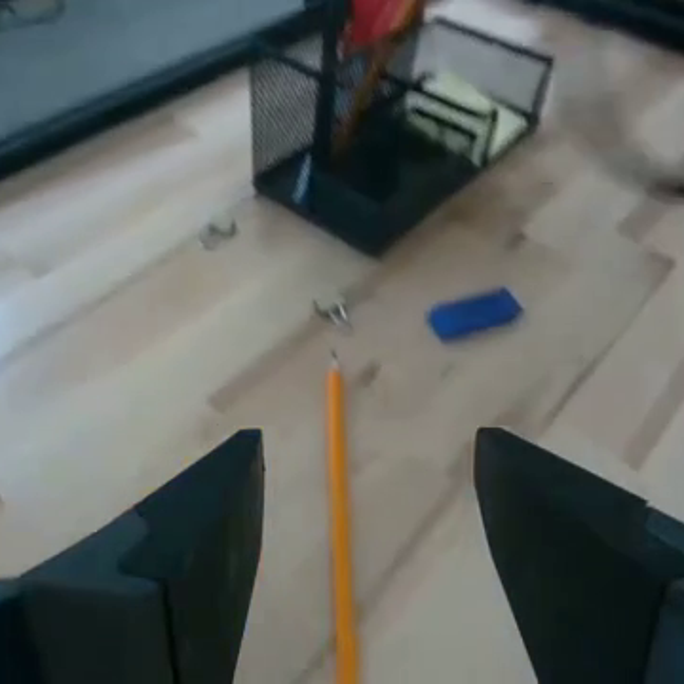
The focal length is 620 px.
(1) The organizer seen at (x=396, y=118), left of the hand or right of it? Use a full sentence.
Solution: In the photo, the organizer seen at (x=396, y=118) is found to the right of the gripper.
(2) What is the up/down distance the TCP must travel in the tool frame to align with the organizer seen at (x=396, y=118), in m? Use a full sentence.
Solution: The up/down move of the end effector in its own frame that lines it up with the organizer seen at (x=396, y=118) is 0.060 m up.
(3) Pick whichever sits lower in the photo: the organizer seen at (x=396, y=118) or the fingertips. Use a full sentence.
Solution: The fingertips are lower in the photo.
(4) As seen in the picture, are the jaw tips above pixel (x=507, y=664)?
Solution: Yes.
